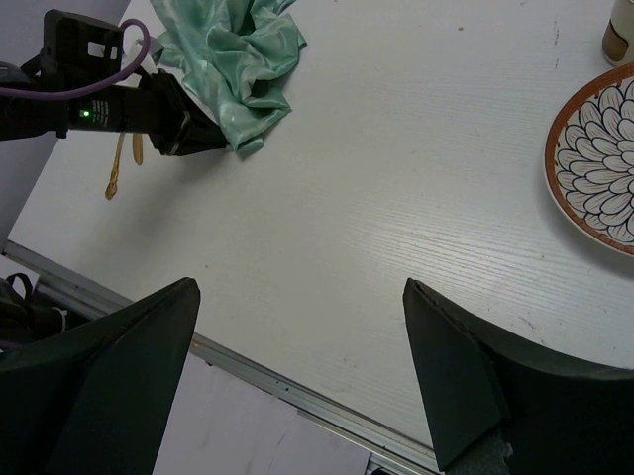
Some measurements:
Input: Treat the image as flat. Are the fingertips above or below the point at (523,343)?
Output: above
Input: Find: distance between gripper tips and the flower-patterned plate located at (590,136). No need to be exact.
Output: about 382 mm
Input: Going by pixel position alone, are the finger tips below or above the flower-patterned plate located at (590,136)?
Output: below
